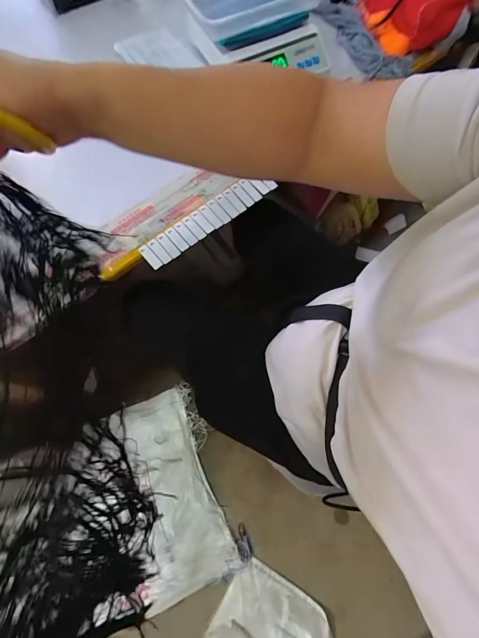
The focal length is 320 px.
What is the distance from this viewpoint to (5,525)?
30.7 cm

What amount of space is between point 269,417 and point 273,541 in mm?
557

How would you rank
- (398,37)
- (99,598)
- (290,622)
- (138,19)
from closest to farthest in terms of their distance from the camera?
1. (99,598)
2. (398,37)
3. (138,19)
4. (290,622)

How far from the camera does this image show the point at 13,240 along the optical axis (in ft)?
0.997

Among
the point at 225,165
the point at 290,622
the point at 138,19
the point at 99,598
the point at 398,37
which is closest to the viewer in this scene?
the point at 225,165

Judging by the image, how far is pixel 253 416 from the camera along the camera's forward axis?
0.540 meters

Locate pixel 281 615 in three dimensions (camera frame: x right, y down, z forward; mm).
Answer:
(104, 749, 835)

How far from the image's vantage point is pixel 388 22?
0.619 metres

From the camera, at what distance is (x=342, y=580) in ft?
2.751

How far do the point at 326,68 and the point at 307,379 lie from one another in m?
0.574

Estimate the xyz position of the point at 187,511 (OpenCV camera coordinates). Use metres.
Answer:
(-0.147, 0.535, 0.909)

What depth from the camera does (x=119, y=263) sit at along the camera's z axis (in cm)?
49.2

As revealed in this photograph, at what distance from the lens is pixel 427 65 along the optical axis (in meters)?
0.647

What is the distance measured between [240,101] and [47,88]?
0.153m

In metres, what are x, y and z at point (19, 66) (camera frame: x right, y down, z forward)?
(-0.159, -0.183, 0.226)

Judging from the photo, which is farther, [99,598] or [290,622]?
[290,622]

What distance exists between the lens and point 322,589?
2.765 feet

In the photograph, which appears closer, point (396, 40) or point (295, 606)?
point (396, 40)

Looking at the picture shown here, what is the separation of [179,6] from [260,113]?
0.593 m

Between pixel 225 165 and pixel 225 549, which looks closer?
pixel 225 165

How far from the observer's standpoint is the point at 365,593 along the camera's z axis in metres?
0.822

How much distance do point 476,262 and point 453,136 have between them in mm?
92

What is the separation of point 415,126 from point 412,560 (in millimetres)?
290
